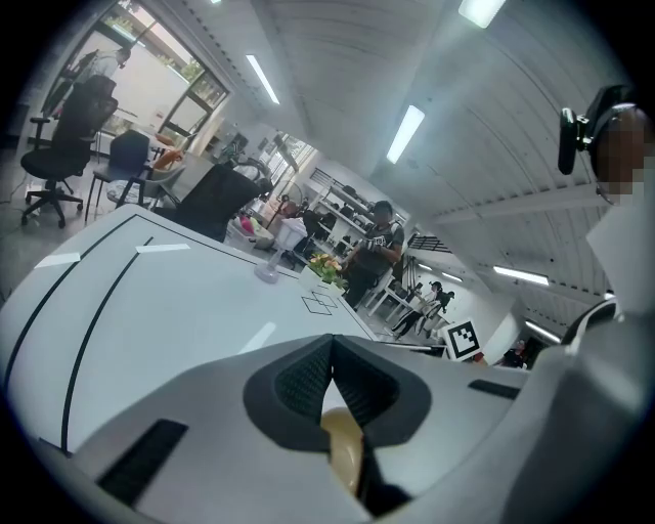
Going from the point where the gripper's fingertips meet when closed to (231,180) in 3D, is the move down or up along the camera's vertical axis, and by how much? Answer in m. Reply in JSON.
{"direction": "up", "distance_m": 0.537}

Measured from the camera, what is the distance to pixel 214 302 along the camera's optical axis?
229mm

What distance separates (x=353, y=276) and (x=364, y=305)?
2.167 m

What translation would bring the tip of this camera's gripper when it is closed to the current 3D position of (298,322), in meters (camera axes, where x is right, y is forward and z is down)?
(-0.081, 0.231, 0.091)

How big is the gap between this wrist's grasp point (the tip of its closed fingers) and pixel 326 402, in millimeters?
188

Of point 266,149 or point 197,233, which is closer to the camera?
point 197,233

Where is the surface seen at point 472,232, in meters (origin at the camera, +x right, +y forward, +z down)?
(2.898, 2.475, -0.572)

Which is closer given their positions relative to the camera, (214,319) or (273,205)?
(214,319)

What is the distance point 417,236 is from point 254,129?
557.8 centimetres

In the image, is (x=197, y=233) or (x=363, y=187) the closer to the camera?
(x=197, y=233)

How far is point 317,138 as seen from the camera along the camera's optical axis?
3301 mm

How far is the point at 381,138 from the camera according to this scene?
85.52 inches

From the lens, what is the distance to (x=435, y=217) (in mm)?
3158

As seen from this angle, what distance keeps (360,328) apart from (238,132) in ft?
15.870

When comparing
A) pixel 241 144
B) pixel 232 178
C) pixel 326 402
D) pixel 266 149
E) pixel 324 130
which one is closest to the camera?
pixel 326 402

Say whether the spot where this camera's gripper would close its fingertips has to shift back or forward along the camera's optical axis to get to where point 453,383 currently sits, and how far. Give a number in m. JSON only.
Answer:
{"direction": "back", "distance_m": 0.065}

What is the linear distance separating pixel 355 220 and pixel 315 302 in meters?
3.107

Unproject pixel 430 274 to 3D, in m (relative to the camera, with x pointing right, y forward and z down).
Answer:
(3.140, 4.349, 0.437)

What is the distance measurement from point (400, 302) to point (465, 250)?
2.184m

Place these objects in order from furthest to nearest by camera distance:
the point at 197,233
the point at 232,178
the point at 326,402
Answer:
the point at 232,178 > the point at 197,233 > the point at 326,402

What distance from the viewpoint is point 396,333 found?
319.5cm

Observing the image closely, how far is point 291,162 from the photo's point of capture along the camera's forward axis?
4099 mm

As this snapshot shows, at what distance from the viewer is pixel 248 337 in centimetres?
22.1

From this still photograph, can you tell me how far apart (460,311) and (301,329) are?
5.047 metres

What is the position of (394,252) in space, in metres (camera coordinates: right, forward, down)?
(0.675, 1.549, -0.090)

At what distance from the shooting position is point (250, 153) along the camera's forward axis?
12.051 feet

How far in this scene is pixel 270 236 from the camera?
2772 millimetres
